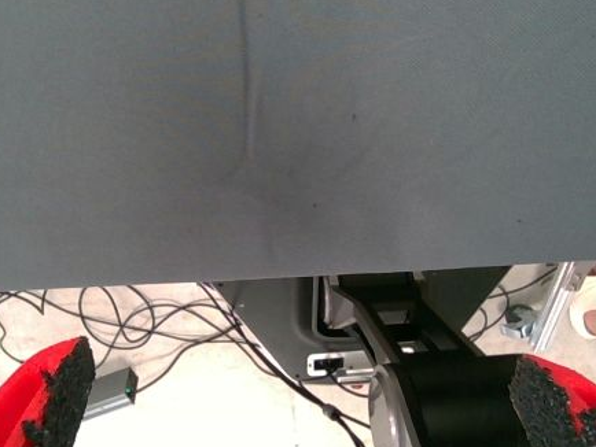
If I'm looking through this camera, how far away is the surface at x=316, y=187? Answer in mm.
250
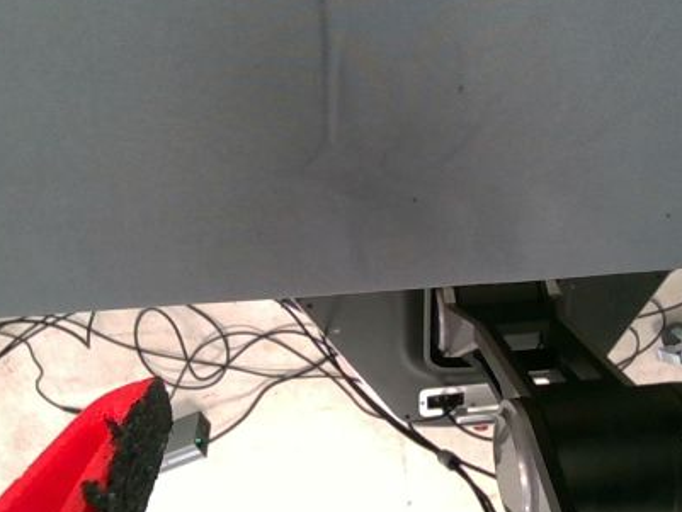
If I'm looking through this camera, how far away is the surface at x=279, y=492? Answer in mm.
1457
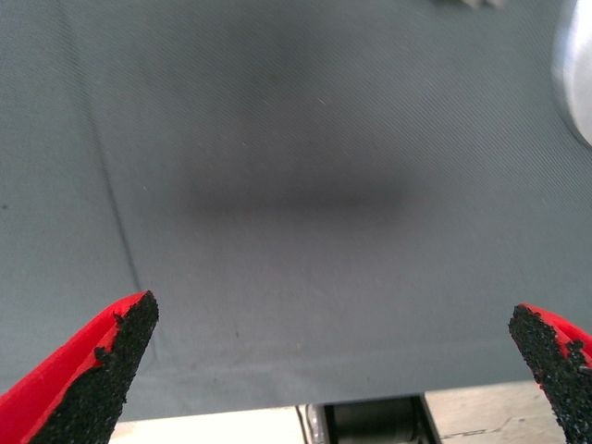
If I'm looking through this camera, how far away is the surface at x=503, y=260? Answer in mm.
206
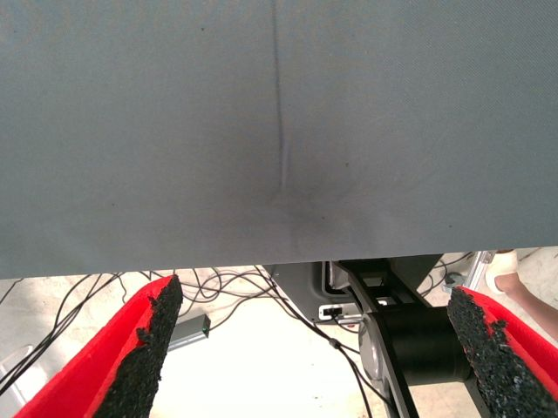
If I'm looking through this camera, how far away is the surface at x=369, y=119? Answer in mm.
229
